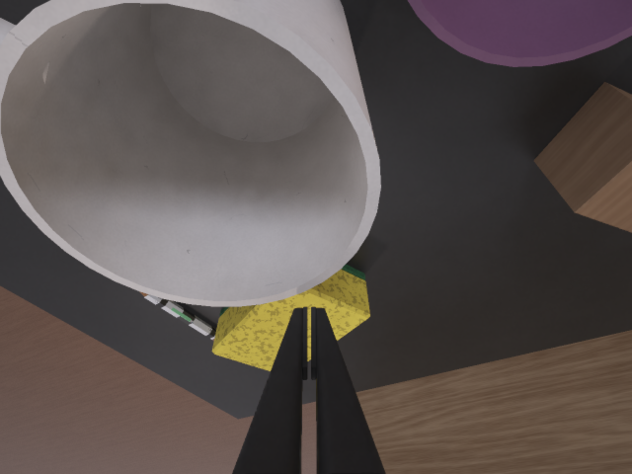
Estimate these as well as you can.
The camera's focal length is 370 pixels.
- direct distance the sponge at x=269, y=322–the mug at x=192, y=142: 12.3 cm
- direct distance the cube at x=595, y=159–the pencil at x=183, y=315: 27.0 cm
- direct distance the point at x=629, y=122–the point at x=529, y=214: 7.9 cm
- direct distance the point at x=194, y=72–the point at x=631, y=161: 18.4 cm
